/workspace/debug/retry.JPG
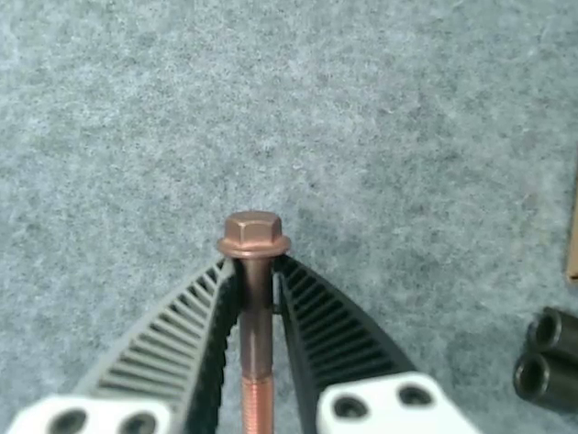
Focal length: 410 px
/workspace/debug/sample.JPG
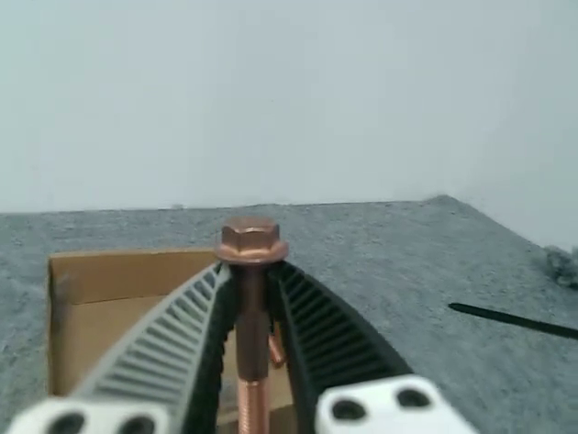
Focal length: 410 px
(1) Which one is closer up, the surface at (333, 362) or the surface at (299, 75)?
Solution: surface at (333, 362)
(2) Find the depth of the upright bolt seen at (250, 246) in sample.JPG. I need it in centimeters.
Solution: 11.9
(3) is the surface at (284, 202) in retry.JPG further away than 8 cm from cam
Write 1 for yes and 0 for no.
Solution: 1
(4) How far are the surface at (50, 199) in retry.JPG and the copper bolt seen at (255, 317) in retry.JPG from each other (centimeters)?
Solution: 10.4
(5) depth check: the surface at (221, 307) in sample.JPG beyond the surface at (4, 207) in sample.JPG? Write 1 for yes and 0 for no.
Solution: 0
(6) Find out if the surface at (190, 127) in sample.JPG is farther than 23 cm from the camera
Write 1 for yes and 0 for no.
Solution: 1
